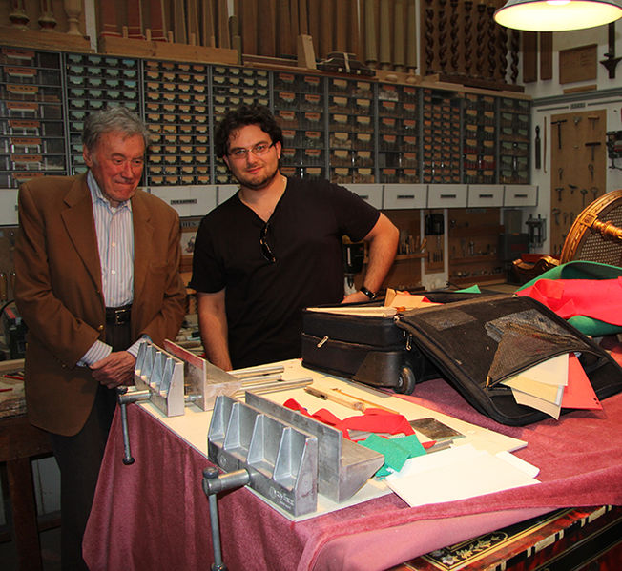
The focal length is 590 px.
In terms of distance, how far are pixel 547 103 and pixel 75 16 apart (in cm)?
393

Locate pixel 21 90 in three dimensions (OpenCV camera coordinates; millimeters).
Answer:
(-1492, -1008, 3045)

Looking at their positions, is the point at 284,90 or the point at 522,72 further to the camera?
the point at 522,72

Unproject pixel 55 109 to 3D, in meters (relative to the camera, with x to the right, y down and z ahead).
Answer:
(-1.36, -0.94, 3.14)

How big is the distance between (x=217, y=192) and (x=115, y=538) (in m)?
2.50

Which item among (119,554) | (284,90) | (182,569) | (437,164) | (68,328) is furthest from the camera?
(437,164)

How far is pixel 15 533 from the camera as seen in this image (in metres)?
2.17

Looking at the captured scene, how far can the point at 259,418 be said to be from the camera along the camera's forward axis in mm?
842

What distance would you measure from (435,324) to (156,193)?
2538mm

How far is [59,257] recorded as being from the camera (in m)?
1.82

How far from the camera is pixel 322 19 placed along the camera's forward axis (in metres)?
4.32

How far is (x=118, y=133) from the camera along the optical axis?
1.82 m

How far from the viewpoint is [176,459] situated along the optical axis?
111cm

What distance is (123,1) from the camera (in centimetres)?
349

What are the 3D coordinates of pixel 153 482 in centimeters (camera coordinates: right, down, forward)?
(-33, 42, 124)

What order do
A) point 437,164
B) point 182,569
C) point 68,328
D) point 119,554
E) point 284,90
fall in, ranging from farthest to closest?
point 437,164, point 284,90, point 68,328, point 119,554, point 182,569

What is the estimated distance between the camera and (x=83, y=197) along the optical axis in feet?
6.19

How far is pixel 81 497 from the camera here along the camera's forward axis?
71.9 inches

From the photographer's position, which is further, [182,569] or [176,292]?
[176,292]

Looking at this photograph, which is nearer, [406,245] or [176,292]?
[176,292]

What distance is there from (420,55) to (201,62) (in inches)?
87.4

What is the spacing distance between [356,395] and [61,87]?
2638 millimetres

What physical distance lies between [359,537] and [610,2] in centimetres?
216
